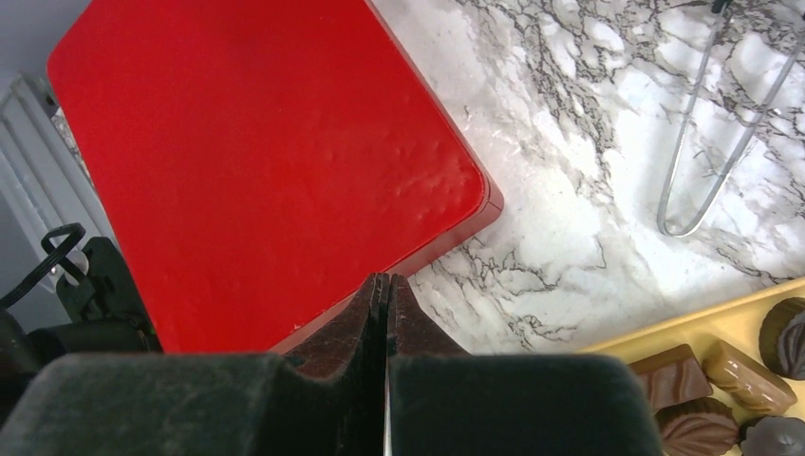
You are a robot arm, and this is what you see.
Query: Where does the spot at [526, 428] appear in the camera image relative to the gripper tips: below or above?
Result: In the camera image, the spot at [526, 428] is below the gripper tips.
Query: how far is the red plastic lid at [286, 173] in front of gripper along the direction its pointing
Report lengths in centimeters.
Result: It's 7.2 cm.
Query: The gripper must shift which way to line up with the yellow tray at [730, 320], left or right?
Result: Hmm, right.
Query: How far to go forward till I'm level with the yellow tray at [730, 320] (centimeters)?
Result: Roughly 0.9 cm.
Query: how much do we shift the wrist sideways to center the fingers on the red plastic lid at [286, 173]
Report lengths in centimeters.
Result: Roughly 5.4 cm to the left.
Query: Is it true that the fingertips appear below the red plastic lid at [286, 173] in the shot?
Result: Yes.
